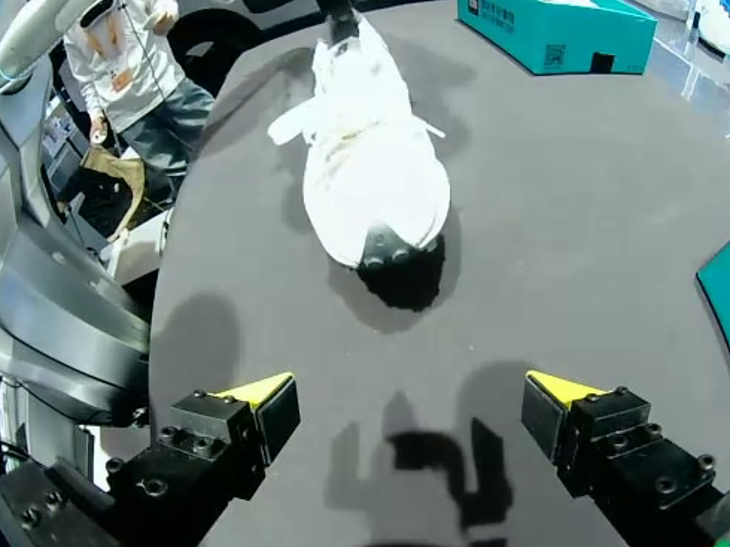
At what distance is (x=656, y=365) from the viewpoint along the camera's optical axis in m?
0.17

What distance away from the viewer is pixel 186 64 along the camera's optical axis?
67.92 inches

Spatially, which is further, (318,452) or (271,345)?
(271,345)

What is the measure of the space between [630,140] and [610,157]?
0.07 metres

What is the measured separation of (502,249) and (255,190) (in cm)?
31.0

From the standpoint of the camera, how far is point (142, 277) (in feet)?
2.38

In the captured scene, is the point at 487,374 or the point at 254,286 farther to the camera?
the point at 254,286

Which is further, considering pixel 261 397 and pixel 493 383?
pixel 493 383

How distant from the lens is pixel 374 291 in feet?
0.92

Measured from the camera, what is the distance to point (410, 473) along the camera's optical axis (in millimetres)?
200

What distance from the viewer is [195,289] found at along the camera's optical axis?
0.34 meters

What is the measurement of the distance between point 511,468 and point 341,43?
386mm

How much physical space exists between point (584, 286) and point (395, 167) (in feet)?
0.64

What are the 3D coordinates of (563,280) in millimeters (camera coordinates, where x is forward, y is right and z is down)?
(236, 172, 7)

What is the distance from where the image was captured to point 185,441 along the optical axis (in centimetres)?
6.6

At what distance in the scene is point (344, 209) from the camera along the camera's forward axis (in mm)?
190

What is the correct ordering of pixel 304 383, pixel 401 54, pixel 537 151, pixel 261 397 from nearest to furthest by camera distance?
1. pixel 261 397
2. pixel 304 383
3. pixel 537 151
4. pixel 401 54

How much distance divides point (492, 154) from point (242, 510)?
1.481ft

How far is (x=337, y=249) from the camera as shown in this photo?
7.53 inches

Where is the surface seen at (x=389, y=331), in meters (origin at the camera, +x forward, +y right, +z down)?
(0.258, 0.020, 0.048)

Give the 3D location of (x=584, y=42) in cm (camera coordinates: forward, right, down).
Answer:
(32.2, 34.8, -39.0)

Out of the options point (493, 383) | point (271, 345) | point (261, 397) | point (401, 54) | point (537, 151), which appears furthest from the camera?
point (401, 54)

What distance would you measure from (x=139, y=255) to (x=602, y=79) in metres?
1.20
